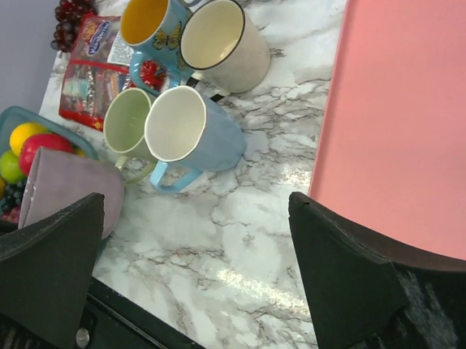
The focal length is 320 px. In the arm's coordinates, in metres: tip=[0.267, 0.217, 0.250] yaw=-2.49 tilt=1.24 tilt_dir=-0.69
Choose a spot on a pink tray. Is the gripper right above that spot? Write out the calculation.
Pink tray: at (389, 173)
Spot straight below the gripper: (322, 231)
Offset right in the image ≈ 0.071 m
Offset up in the image ≈ 0.052 m
Image right, in the arm's axes = (cos(yaw), sin(yaw)) = (cos(-2.49), sin(-2.49)) = (-0.795, -0.606)
Image up, in the arm's axes = (-sin(yaw), cos(yaw)) = (0.606, -0.795)
Move = offset right × image right + offset up × image up = 0.071 × (-0.795, -0.606) + 0.052 × (0.606, -0.795) = (-0.025, -0.084) m
New position = tip + move = (0.267, 0.217) + (-0.025, -0.084) = (0.242, 0.133) m
Distance to move = √((-0.025)² + (-0.084)²) = 0.088 m
Lined up (within 0.02 m)? 0.088 ≥ 0.02, so no
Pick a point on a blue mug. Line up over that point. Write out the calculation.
Blue mug: at (156, 11)
Spot straight below the gripper: (322, 231)
Offset right in the image ≈ -0.154 m
Offset up in the image ≈ 0.281 m
Image right, in the arm's axes = (cos(yaw), sin(yaw)) = (cos(-2.49), sin(-2.49)) = (-0.795, -0.606)
Image up, in the arm's axes = (-sin(yaw), cos(yaw)) = (0.606, -0.795)
Move = offset right × image right + offset up × image up = -0.154 × (-0.795, -0.606) + 0.281 × (0.606, -0.795) = (0.293, -0.130) m
New position = tip + move = (0.267, 0.217) + (0.293, -0.130) = (0.560, 0.087) m
Distance to move = √(0.293² + (-0.130)²) = 0.321 m
Lined up already (within 0.02 m)? 0.321 ≥ 0.02, so no
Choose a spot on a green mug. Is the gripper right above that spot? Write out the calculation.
Green mug: at (127, 112)
Spot straight below the gripper: (322, 231)
Offset right in the image ≈ -0.233 m
Offset up in the image ≈ 0.171 m
Image right, in the arm's axes = (cos(yaw), sin(yaw)) = (cos(-2.49), sin(-2.49)) = (-0.795, -0.606)
Image up, in the arm's axes = (-sin(yaw), cos(yaw)) = (0.606, -0.795)
Move = offset right × image right + offset up × image up = -0.233 × (-0.795, -0.606) + 0.171 × (0.606, -0.795) = (0.289, 0.005) m
New position = tip + move = (0.267, 0.217) + (0.289, 0.005) = (0.556, 0.222) m
Distance to move = √(0.289² + 0.005²) = 0.289 m
Lined up (within 0.02 m)? 0.289 ≥ 0.02, so no
